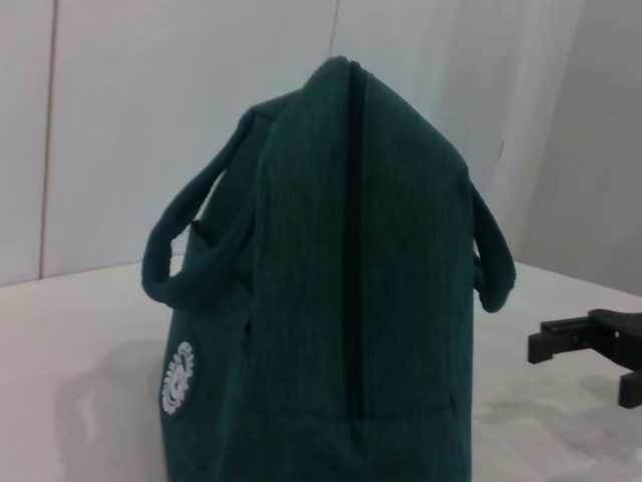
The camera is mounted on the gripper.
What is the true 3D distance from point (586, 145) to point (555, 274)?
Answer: 28.6 inches.
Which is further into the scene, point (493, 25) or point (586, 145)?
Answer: Point (586, 145).
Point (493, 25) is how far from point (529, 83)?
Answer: 10.2 inches.
